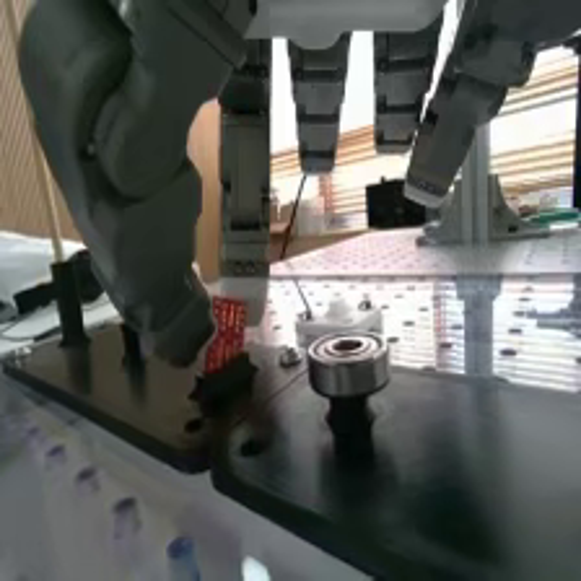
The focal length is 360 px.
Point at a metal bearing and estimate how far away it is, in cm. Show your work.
Location: (346, 364)
Endpoints: (309, 364), (387, 364)
Size in the image = 387 - 309 = 78 px
Actual size: about 2.2 cm
Distance from the camera = focal length * actual size / size in the image = 360 * 2.2 / 78 = 10.2 cm
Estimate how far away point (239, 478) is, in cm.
9.0
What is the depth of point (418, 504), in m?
0.073
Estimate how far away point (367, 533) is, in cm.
6.9
